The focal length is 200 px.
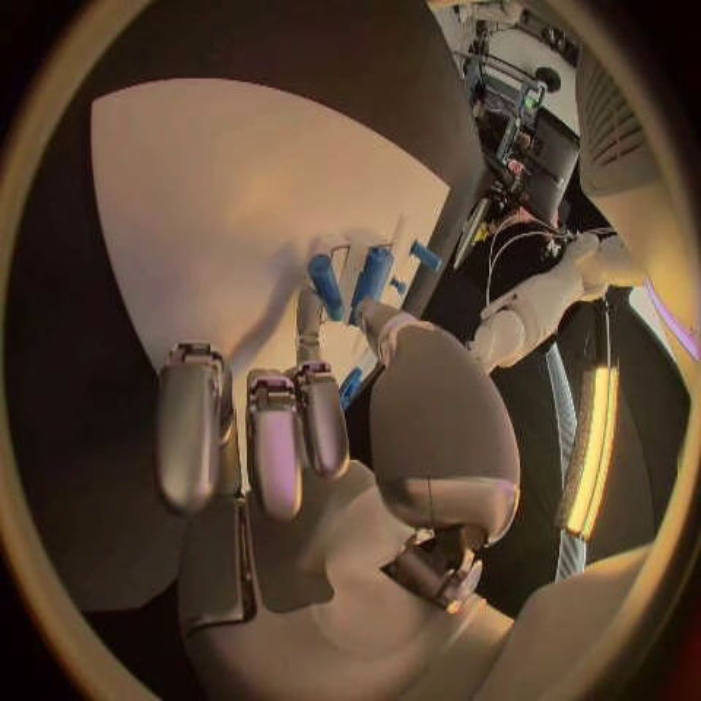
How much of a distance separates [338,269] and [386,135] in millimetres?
92

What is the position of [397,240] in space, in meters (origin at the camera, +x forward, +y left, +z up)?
(0.213, -0.062, 0.103)

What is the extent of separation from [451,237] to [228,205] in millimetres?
550

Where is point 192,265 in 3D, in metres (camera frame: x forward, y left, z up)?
(0.068, 0.068, 0.030)

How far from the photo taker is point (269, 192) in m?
0.080

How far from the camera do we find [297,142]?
0.243ft

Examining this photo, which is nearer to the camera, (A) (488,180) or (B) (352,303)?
(B) (352,303)

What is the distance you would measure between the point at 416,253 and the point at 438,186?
0.093m

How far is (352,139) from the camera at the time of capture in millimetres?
94

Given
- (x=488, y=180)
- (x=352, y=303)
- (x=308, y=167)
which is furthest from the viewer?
(x=488, y=180)

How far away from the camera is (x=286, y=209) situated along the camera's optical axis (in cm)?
9.3

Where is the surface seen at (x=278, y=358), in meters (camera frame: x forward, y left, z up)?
(0.156, 0.055, -0.006)

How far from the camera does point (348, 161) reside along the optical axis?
0.103 m

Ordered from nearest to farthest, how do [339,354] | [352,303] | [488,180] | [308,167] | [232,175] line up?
[232,175] < [308,167] < [352,303] < [339,354] < [488,180]

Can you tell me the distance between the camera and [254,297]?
0.108 meters

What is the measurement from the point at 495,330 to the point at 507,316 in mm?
37

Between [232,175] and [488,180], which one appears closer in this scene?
[232,175]

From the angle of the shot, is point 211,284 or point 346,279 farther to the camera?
point 346,279

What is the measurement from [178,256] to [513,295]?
50.4 centimetres

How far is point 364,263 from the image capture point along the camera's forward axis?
0.151 metres

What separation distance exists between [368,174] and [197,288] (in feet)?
0.416

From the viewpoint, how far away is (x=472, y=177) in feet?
1.114

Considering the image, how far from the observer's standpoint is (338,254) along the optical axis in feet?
0.419
